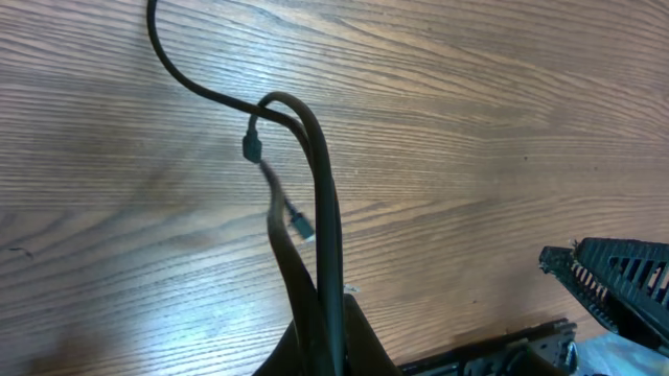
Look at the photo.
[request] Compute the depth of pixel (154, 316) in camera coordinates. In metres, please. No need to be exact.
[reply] Its depth is about 0.28 m.
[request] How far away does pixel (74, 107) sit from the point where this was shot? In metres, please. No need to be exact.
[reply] Approximately 0.23 m.
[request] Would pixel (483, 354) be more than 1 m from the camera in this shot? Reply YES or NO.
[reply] NO
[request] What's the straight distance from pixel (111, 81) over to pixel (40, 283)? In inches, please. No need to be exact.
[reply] Approximately 6 in.
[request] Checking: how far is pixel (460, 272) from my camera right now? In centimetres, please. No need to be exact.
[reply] Maybe 42 cm.
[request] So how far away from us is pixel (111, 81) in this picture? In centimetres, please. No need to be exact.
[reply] Maybe 23 cm.
